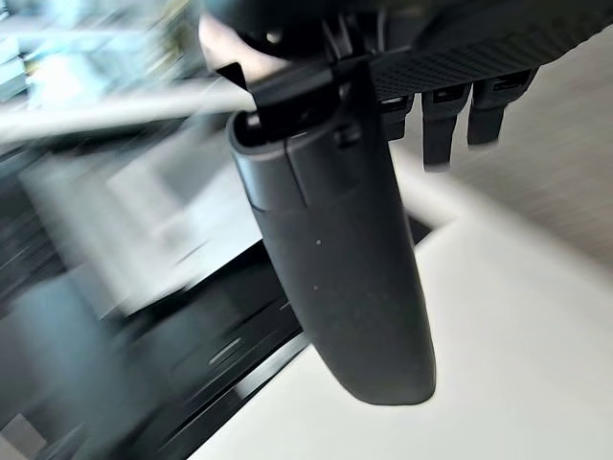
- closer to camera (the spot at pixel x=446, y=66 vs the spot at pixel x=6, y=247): the spot at pixel x=446, y=66
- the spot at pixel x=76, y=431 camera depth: 9 inches
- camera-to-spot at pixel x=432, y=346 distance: 3 inches
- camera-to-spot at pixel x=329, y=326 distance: 3 inches
